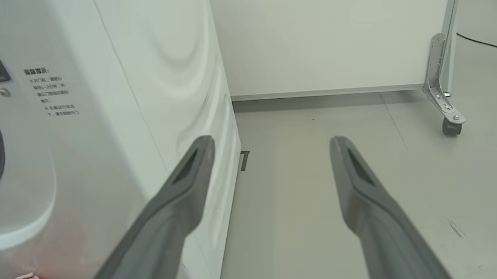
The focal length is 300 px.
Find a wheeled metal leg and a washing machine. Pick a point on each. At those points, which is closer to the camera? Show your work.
Wheeled metal leg: pixel (452, 117), depth ≈ 79.9 cm
Washing machine: pixel (52, 88), depth ≈ 24.2 cm
Depths: 24.2 < 79.9
Answer: washing machine
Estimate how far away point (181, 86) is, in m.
0.44
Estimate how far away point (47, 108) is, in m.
0.25
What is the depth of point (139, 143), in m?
0.31
